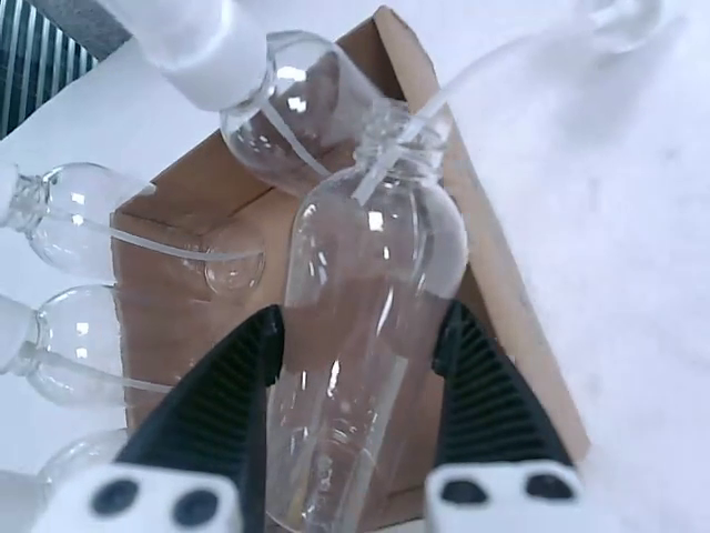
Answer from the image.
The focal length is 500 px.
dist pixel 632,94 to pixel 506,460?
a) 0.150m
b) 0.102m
a) 0.150m
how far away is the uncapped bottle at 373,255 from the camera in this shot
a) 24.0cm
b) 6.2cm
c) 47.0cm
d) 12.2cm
d) 12.2cm
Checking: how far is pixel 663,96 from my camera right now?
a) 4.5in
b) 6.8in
b) 6.8in
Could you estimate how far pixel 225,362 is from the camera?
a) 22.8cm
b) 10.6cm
b) 10.6cm
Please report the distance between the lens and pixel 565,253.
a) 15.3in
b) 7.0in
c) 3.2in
b) 7.0in
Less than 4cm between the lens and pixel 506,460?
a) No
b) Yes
a) No
